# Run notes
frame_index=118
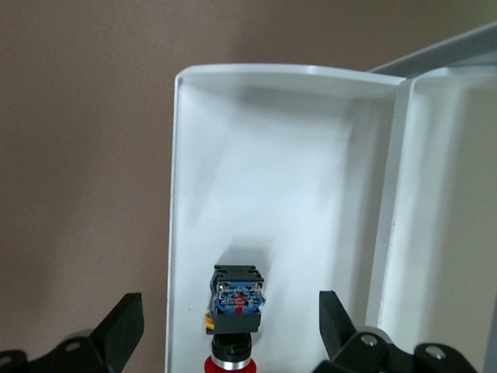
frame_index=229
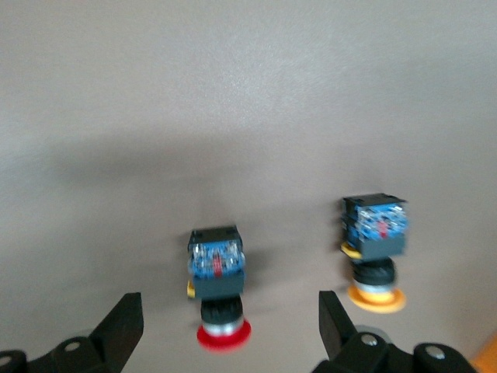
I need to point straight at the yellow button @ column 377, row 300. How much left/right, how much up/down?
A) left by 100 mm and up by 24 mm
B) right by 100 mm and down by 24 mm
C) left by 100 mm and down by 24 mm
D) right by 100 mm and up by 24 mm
B
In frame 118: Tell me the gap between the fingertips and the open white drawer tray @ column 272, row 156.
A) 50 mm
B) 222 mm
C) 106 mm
C
